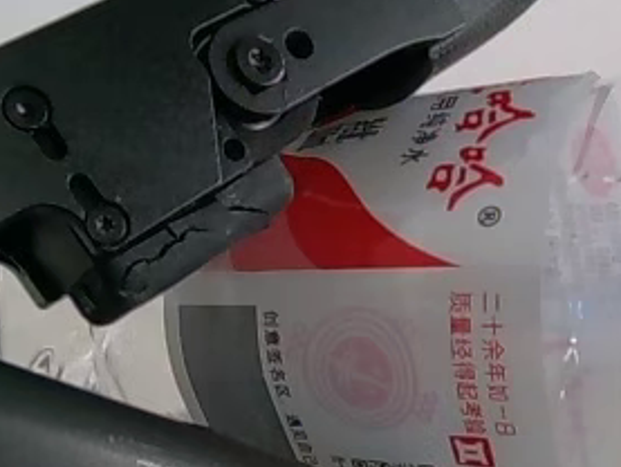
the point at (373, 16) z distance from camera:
9.2 cm
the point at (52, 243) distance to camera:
8.0 cm
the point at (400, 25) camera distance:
9.3 cm
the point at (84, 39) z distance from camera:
8.1 cm
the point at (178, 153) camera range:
8.2 cm
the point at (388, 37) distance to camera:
9.3 cm
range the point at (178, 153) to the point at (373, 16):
2.6 cm
